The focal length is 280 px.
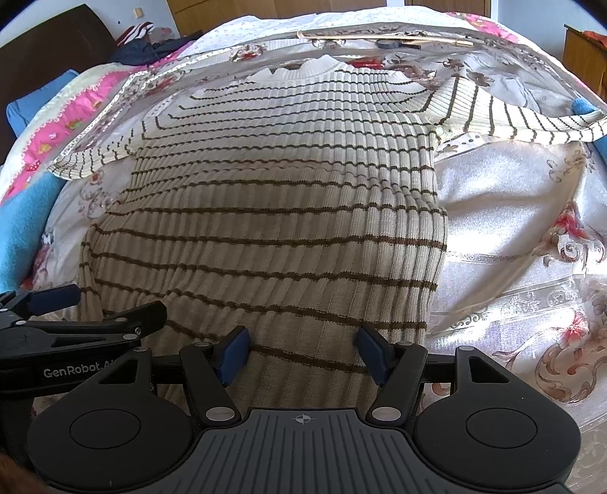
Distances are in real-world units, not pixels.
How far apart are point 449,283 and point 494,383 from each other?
128 mm

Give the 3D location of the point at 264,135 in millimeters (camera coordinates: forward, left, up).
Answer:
(303, 46, 149)

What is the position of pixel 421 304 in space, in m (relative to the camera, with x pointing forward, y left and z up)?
(0.169, -0.074, -0.026)

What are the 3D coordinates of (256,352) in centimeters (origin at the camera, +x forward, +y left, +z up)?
(16.5, 2.9, -5.4)

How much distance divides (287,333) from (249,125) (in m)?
0.275

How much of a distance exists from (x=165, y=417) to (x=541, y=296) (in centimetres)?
20.5

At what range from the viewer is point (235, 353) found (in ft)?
0.361

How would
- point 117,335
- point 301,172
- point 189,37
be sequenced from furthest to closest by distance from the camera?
point 189,37 → point 301,172 → point 117,335

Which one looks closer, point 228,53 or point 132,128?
point 132,128

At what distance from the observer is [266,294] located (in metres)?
0.186

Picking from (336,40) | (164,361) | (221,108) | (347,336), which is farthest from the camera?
(336,40)

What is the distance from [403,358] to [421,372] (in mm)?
11

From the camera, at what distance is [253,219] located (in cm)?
22.0

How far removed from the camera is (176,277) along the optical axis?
8.25 inches

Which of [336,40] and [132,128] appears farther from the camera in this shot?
[336,40]

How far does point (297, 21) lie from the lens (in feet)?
2.623

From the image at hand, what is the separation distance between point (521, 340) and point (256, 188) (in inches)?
9.09

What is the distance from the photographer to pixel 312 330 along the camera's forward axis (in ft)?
0.545

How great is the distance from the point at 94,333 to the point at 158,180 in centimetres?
23.7

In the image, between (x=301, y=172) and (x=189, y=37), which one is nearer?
(x=301, y=172)

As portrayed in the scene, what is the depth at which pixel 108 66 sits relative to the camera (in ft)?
2.374

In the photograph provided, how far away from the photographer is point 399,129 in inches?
10.83

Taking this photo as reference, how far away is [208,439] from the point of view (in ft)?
0.156
